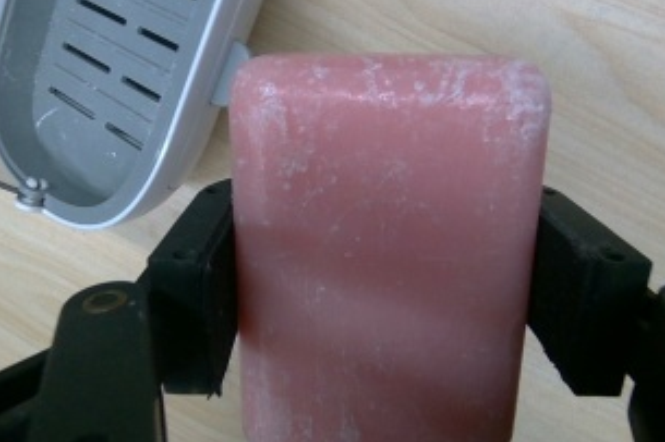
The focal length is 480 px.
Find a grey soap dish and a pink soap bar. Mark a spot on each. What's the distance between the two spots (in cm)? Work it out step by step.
Grey soap dish: pixel (105, 31), depth ≈ 15.8 cm
Pink soap bar: pixel (389, 144), depth ≈ 7.1 cm
Difference in the image plane ≈ 9.6 cm
Depth difference = 15.8 - 7.1 = 8.7 cm
Total distance = sqrt(difference in the image plane^2 + depth difference^2) = sqrt(9.6^2 + 8.7^2) = 13.0 cm
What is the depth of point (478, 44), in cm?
16.8
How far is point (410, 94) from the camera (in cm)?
6.9
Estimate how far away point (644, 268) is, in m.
0.068
